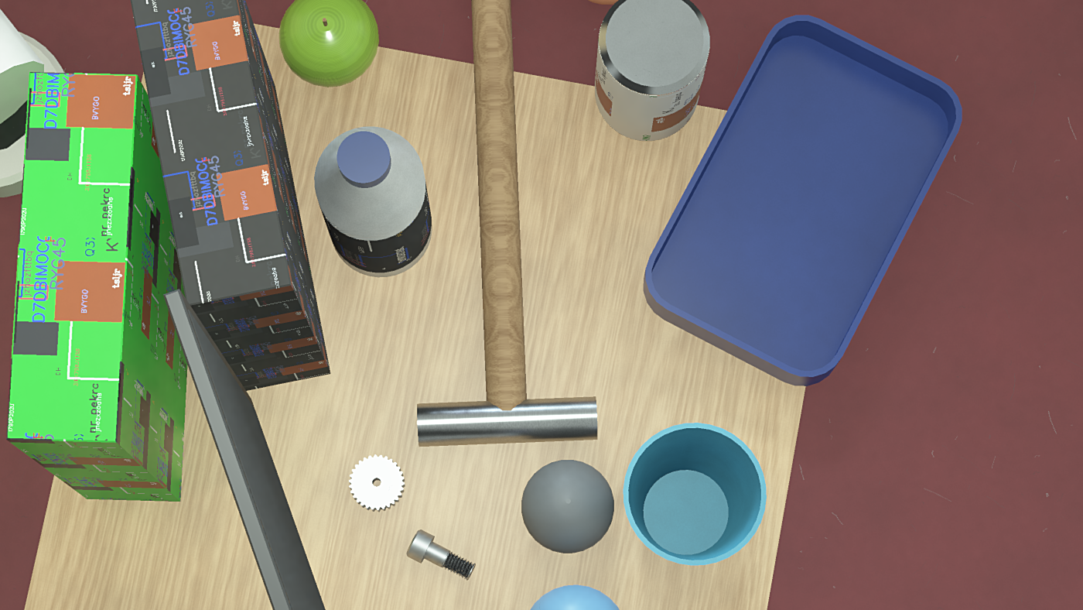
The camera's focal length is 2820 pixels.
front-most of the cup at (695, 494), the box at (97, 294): box
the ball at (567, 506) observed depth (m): 1.7
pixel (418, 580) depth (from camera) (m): 1.7
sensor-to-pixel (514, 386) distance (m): 1.7
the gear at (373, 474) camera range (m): 1.7
